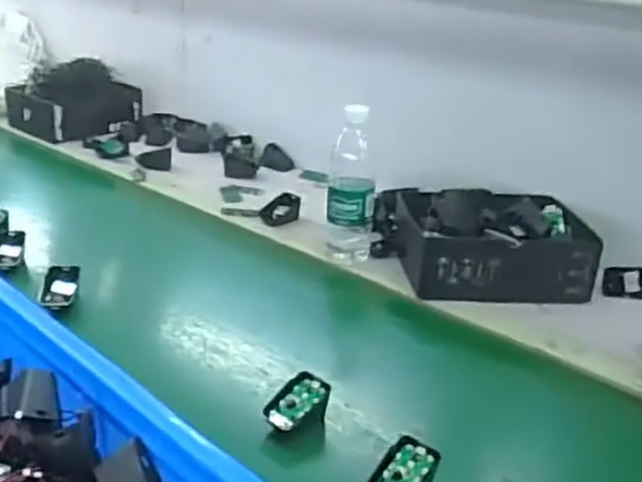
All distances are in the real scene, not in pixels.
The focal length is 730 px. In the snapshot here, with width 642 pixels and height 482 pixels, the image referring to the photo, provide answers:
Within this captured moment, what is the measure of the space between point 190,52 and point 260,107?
19.9 centimetres

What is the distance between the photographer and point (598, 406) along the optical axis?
90.7 centimetres

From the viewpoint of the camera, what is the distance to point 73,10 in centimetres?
178.8

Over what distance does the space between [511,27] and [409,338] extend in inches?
21.23

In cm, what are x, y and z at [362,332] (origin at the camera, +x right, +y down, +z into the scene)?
(6.4, 14.3, 113.5)

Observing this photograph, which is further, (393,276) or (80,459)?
(393,276)

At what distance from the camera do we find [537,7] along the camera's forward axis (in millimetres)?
1140

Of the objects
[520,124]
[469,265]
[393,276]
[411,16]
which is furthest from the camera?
[411,16]

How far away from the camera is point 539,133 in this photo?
1205mm

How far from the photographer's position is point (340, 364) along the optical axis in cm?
120.8

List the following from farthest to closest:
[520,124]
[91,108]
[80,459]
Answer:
[91,108]
[520,124]
[80,459]

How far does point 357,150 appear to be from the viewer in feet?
3.316

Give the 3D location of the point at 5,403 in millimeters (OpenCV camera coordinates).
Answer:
(-247, 127, 556)

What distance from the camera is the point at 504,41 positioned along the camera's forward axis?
4.034 ft

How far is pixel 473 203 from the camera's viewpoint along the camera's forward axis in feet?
3.526

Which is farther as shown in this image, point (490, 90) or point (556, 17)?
point (490, 90)

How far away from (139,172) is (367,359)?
0.573 m

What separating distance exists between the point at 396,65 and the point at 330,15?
0.176 meters

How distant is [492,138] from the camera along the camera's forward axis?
1.293 metres

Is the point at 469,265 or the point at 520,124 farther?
the point at 520,124

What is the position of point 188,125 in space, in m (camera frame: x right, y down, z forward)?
(-0.294, -0.258, 1.609)

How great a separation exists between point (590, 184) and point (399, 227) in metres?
0.291

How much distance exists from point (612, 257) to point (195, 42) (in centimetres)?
97.9
